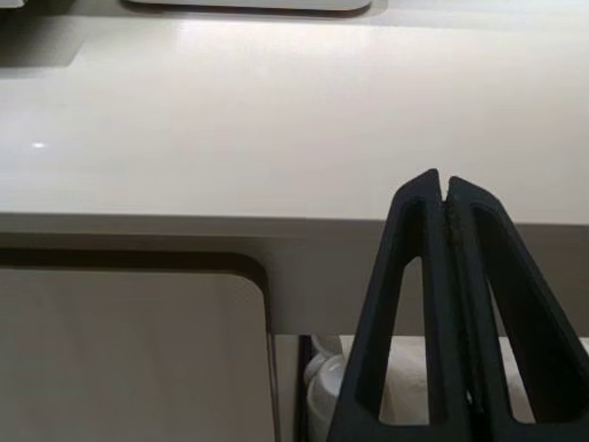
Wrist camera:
Input: Which is closest to the camera between the point at (316,312) and the point at (321,56)? Return JSON.
Output: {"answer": "point at (316,312)"}
Input: Tell me the distance between the point at (206,123) and the point at (51,406). Measure in centimetres. Return JSON.
Output: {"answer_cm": 21.2}
Input: I want to know how far the point at (206,123) is from the camera. Measure in centimetres. Return JSON.
Output: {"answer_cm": 44.9}
Input: camera to the point at (139,125) distance pls
Measure in centimetres. Return JSON.
Output: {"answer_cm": 45.0}
Input: Could you estimate how far the point at (258,53) is from the camera, in centimetres? Return JSON.
Output: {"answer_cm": 51.2}
